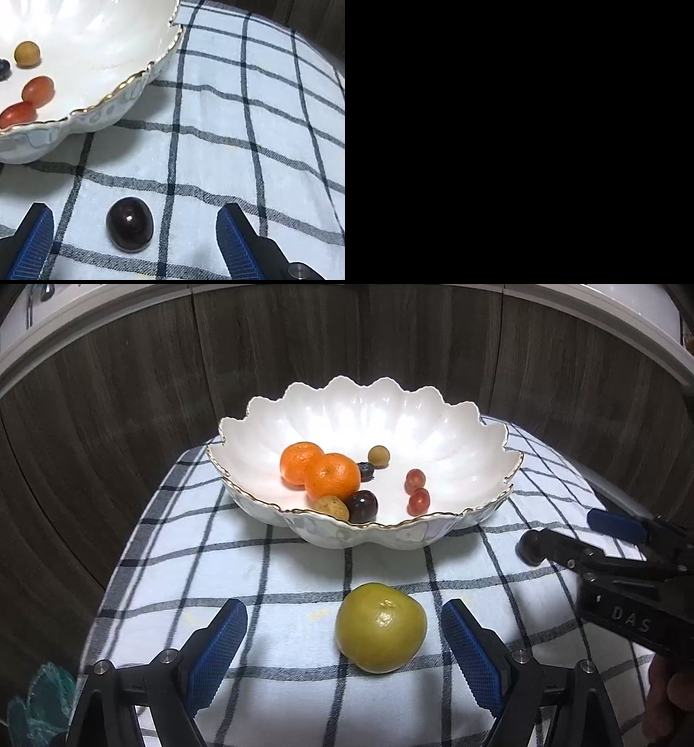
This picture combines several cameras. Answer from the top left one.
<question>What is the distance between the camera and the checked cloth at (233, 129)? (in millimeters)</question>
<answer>Somewhere near 235 mm.</answer>
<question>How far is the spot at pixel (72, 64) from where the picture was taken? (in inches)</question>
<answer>Depth: 10.2 in.</answer>
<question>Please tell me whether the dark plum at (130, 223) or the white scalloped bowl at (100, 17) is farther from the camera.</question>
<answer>The white scalloped bowl, I'd say.</answer>
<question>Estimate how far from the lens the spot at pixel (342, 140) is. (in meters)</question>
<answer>Roughly 0.239 m.</answer>
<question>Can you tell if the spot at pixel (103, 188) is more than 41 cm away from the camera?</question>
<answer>No</answer>
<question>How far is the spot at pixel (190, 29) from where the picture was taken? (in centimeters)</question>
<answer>Maybe 33.1 cm.</answer>
